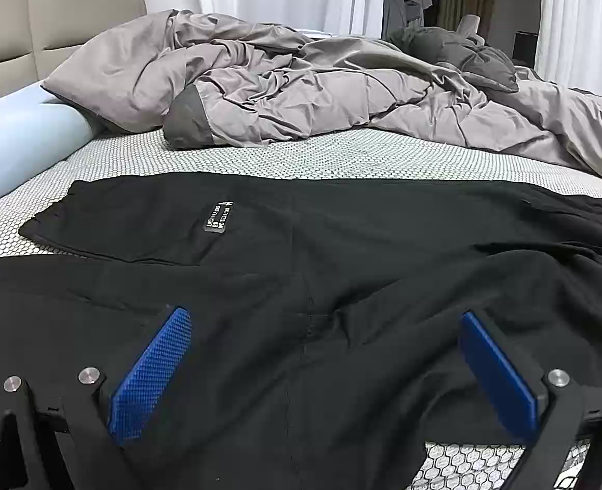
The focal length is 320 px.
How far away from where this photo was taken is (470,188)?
0.451 metres

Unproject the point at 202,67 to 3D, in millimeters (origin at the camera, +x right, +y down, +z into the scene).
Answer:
(-273, -465, 729)

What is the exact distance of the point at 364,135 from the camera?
68.7 cm

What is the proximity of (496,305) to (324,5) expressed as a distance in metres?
2.201

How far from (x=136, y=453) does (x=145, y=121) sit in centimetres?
72.6

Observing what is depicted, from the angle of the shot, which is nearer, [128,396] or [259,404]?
[128,396]

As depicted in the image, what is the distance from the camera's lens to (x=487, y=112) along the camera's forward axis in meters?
0.661

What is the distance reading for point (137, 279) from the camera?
10.80 inches

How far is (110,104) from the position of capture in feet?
2.012

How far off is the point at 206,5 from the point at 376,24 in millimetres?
1152

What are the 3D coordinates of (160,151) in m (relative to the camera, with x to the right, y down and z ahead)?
(-0.303, -0.193, 0.612)

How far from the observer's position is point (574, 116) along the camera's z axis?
53.3 centimetres

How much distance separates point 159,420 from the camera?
0.177 metres

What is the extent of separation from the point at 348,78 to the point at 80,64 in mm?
717

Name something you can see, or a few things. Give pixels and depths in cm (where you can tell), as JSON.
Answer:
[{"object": "rumpled grey duvet", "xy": [332, 97]}, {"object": "black pants", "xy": [332, 284], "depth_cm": 28.9}, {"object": "patterned mattress", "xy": [280, 154], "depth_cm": 62.5}]

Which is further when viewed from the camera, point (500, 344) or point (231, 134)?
point (231, 134)

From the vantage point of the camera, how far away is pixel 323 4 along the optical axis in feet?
5.583

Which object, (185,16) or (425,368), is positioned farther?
(185,16)
